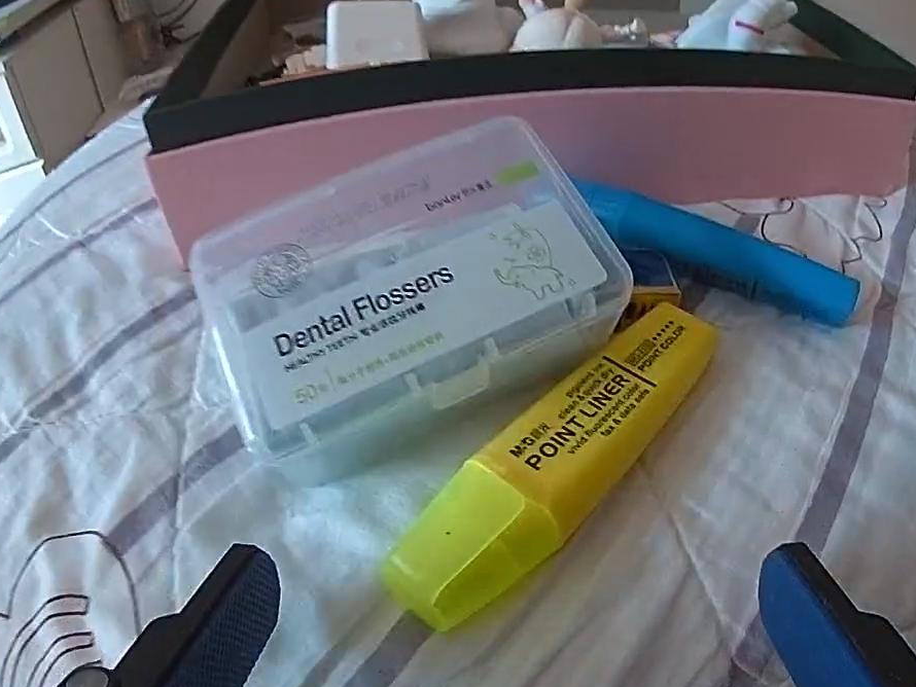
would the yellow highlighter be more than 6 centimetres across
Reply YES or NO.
NO

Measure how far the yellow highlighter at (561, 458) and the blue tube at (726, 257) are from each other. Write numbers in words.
eight centimetres

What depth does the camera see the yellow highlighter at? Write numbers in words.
thirteen centimetres

